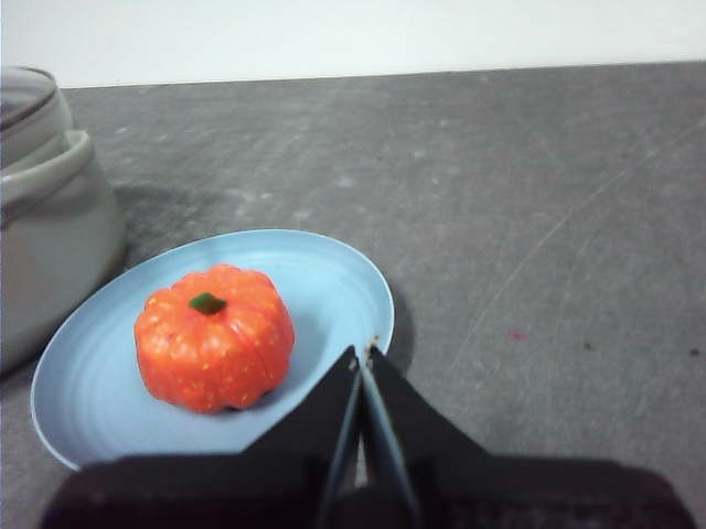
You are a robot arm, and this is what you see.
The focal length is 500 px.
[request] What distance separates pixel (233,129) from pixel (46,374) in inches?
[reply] 16.1 inches.
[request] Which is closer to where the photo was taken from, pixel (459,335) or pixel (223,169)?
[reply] Pixel (459,335).
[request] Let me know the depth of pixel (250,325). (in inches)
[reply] 9.5 inches.
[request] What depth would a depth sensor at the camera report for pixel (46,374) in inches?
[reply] 10.8 inches.
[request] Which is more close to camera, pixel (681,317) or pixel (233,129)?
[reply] Pixel (681,317).
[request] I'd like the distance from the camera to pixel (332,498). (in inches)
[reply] 3.3 inches.
